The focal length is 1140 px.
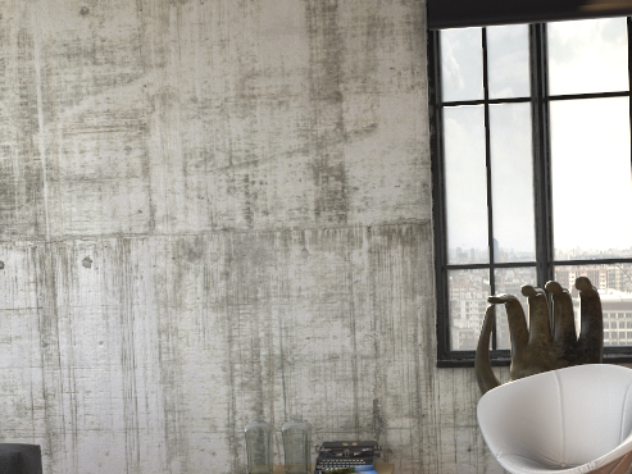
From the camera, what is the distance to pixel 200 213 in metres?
7.41

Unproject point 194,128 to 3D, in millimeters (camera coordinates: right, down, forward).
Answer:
(-792, -699, 7425)

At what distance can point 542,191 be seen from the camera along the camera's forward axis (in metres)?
7.19

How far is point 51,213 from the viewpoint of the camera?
297 inches

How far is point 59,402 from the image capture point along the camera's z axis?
295 inches

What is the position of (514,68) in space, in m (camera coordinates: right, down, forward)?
(1.25, -1.06, 7.27)

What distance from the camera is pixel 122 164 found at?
748cm

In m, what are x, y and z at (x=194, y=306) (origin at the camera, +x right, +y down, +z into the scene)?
(-0.80, 0.46, 7.40)

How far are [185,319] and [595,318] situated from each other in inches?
103

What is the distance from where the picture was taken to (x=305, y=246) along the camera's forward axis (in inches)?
288

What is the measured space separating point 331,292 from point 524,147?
1.53 metres

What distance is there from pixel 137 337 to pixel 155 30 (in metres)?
2.01

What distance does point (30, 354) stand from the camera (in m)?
7.54

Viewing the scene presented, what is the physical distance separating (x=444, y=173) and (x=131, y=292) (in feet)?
7.15

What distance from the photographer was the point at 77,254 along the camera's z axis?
751 cm

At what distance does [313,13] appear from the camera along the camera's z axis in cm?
734

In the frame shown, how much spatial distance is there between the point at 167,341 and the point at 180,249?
0.61 meters

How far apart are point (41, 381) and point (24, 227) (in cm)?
103
